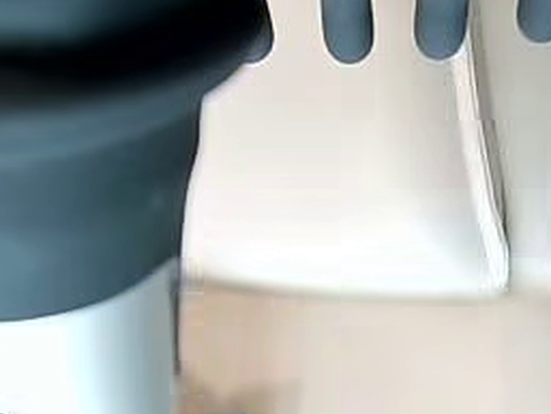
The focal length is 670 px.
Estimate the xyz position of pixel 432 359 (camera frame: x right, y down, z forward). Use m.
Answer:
(0.093, 0.090, 0.398)

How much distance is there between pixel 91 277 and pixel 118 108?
16 mm

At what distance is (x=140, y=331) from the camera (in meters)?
0.066

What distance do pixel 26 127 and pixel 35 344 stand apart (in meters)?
0.021

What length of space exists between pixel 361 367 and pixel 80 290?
0.398 m

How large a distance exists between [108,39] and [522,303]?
348 mm

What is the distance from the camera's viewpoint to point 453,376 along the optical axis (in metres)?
0.387

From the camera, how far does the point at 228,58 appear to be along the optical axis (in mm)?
62

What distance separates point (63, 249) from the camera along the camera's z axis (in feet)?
0.186

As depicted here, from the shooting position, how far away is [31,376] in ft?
0.204

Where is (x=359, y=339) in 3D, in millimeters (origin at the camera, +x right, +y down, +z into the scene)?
(55, 87, 441)

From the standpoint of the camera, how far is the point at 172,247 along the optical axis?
0.218 feet

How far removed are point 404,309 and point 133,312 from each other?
1.188 feet

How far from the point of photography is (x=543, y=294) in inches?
14.08

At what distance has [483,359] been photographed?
37.7cm

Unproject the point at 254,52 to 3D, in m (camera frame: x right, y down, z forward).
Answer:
(-0.002, -0.016, 0.071)

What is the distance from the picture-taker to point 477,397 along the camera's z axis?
1.243ft
